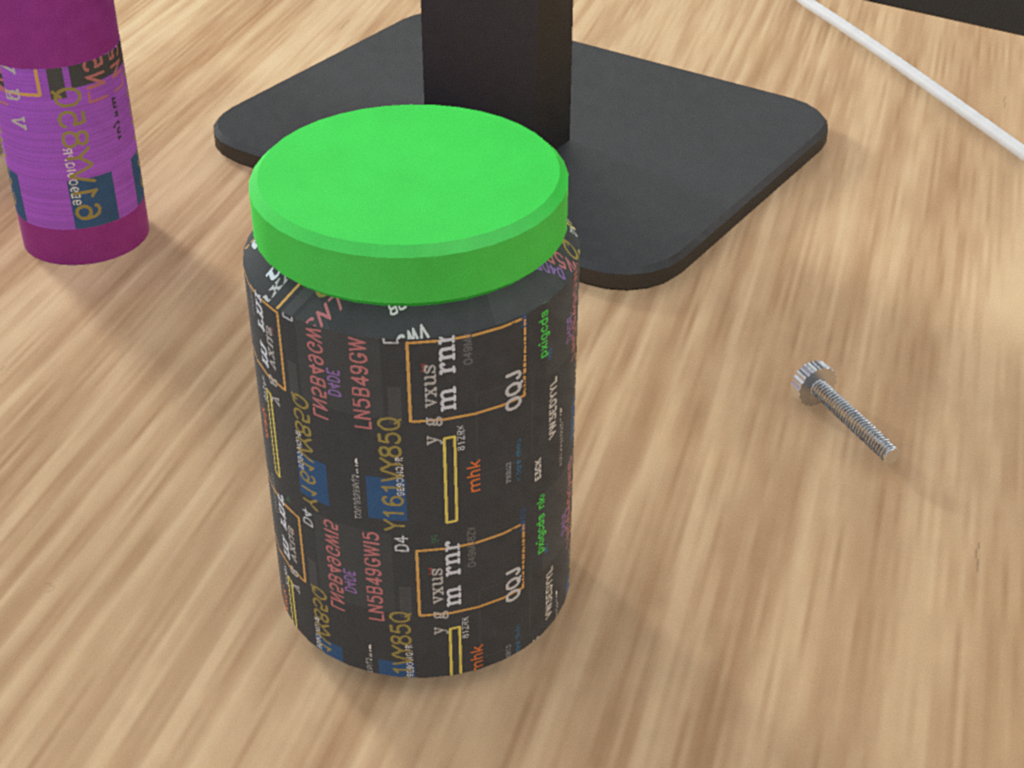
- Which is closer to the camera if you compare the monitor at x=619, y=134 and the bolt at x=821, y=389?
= bolt
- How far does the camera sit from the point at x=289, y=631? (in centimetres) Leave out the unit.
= 40.0
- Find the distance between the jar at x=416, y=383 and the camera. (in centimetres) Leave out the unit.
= 32.6
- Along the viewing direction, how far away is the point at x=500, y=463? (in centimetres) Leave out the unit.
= 34.6
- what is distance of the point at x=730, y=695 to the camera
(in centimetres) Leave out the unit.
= 38.2
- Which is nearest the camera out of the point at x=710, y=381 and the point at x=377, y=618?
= point at x=377, y=618
